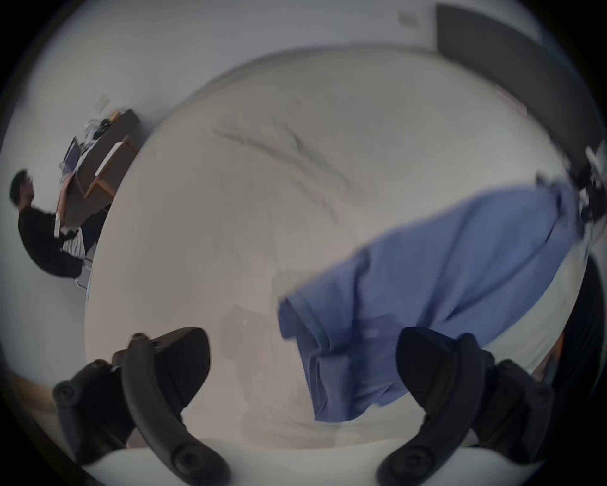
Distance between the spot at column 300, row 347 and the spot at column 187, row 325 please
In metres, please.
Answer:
0.14 m
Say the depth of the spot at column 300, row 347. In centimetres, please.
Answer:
14 cm
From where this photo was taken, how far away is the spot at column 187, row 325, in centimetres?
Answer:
17 cm
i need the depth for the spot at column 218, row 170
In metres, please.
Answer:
0.26 m
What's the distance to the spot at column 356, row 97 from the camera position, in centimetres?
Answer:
27 cm
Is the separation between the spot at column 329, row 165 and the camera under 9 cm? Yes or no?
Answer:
no
